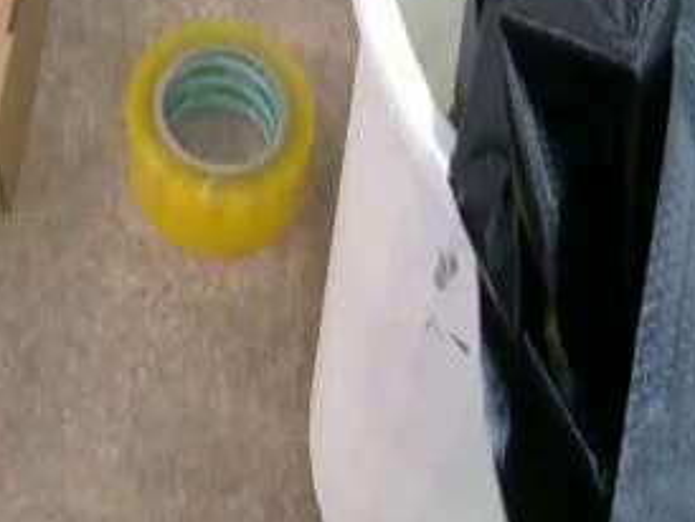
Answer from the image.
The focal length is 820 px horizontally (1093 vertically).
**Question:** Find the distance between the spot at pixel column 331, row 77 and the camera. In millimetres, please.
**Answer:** 615 millimetres

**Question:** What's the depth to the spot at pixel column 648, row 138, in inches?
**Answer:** 4.2 inches

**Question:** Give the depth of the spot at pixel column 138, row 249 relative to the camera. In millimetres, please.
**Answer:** 515 millimetres

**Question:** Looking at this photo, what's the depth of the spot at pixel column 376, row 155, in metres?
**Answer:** 0.281 metres

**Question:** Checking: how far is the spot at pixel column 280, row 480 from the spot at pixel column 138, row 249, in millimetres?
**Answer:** 144 millimetres

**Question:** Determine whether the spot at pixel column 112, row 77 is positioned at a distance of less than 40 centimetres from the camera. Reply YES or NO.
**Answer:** NO

